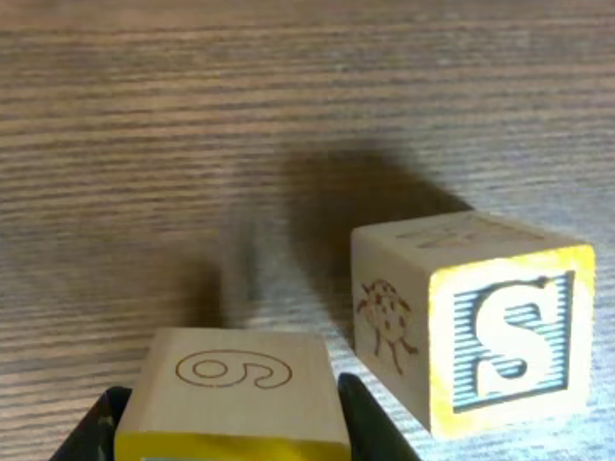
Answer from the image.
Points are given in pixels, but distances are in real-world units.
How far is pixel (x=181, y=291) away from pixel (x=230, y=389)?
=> The segment joining pixel (x=181, y=291) and pixel (x=230, y=389) has a length of 3.5 centimeters.
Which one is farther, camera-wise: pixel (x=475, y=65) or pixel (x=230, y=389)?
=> Between pixel (x=475, y=65) and pixel (x=230, y=389), the one lying at greater depth is pixel (x=475, y=65).
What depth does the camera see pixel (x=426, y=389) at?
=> The z-distance from the camera to pixel (x=426, y=389) is 9.6 centimeters.
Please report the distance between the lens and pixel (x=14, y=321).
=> Seen from the camera, pixel (x=14, y=321) lies at a depth of 9.9 centimeters.
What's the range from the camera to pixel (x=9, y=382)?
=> The distance from the camera to pixel (x=9, y=382) is 10.1 centimeters.
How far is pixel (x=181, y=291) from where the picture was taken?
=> The distance between the lens and pixel (x=181, y=291) is 10.9 centimeters.
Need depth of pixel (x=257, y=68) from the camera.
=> Seen from the camera, pixel (x=257, y=68) lies at a depth of 10.5 centimeters.
